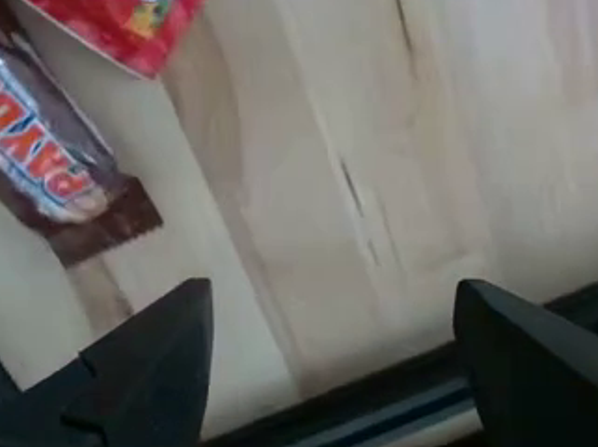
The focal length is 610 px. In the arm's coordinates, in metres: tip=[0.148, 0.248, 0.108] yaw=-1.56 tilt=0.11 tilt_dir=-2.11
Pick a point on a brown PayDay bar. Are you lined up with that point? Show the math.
Brown PayDay bar: at (8, 114)
Going straight down, the gripper lands at: (295, 134)
Error right in the image ≈ -0.085 m
Error up in the image ≈ 0.017 m
Image right, in the arm's axes = (cos(yaw), sin(yaw)) = (cos(-1.56), sin(-1.56)) = (0.011, -1.000)
Image up, in the arm's axes = (-sin(yaw), cos(yaw)) = (1.000, 0.011)
Move = error right * image right + error up * image up = -0.085 * (0.011, -1.000) + 0.017 * (1.000, 0.011) = (0.016, 0.085) m
Goal = tip + move = (0.148, 0.248) + (0.016, 0.085) = (0.164, 0.333) m
Distance to move = sqrt(0.016^2 + 0.085^2) = 0.086 m
Lined up (within 0.02 m)? 0.086 >= 0.02, so no
